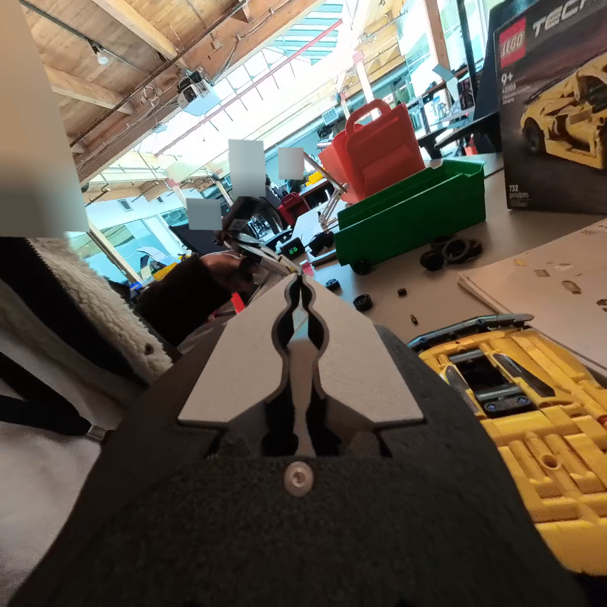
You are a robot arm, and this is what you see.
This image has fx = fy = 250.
The distance from the camera to the spot at <311, 236> is 109 cm.
The camera's distance to the spot at <281, 194> is greater than its distance to the spot at <568, 254> by 320 cm.
The distance of the spot at <568, 254> from the spot at <39, 533> is about 56 cm.
Measured from the camera, the farther of the spot at <238, 314> and the spot at <39, 533> is the spot at <39, 533>.
Relative to the camera, the spot at <258, 481> sits at a depth of 5 cm.
The image puts the spot at <566, 107> at a depth of 32 cm.
The distance from the spot at <566, 107> to the spot at <238, 314> is 49 cm.
